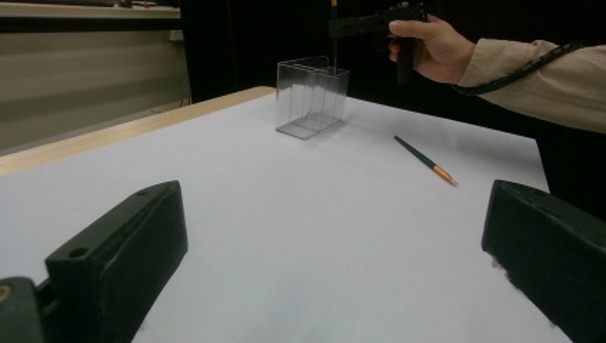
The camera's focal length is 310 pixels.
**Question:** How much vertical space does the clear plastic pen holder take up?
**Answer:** It's 0.100 meters tall.

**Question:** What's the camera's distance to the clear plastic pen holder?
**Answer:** Depth: 0.429 meters.

